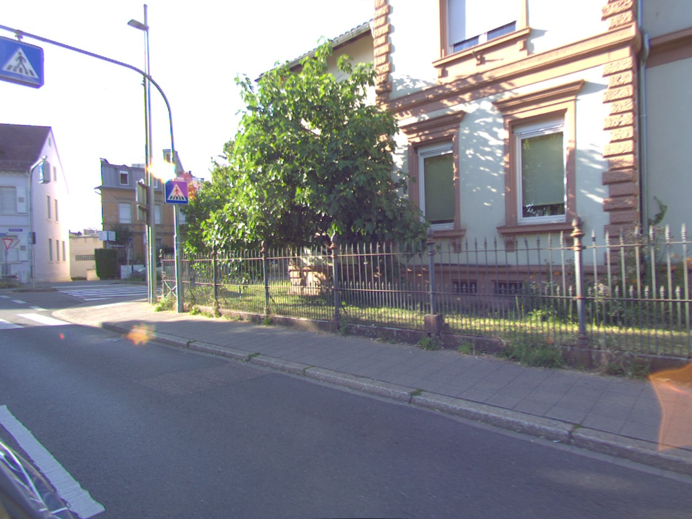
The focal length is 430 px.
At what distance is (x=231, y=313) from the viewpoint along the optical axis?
989 centimetres

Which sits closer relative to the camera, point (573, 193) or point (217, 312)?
point (573, 193)

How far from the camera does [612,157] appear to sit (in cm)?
733

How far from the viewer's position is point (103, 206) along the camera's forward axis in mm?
39505

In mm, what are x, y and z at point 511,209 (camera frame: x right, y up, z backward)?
(3378, 989, -8651)

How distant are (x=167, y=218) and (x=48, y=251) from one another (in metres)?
9.98

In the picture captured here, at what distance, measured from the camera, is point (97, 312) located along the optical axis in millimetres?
14233

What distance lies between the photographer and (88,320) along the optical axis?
12818 mm

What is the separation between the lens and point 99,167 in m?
39.6

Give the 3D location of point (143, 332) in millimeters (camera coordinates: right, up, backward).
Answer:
(-4355, -1537, -9544)

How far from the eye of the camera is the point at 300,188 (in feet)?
27.3

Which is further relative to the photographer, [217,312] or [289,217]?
[217,312]

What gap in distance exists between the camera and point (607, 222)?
7.46 meters

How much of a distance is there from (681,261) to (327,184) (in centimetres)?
652

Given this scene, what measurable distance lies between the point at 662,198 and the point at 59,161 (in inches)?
1897

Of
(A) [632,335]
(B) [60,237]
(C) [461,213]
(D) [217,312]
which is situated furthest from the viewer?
(B) [60,237]

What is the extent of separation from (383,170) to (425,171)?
2946 mm

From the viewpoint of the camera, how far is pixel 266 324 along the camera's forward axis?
8955mm

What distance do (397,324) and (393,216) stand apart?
210 centimetres

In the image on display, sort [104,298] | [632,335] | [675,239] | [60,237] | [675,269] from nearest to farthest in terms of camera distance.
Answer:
[632,335], [675,269], [675,239], [104,298], [60,237]

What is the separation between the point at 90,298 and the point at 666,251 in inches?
810

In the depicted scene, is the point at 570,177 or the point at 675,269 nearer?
the point at 675,269

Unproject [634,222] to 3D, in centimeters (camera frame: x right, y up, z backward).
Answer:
(450, 57, -651)
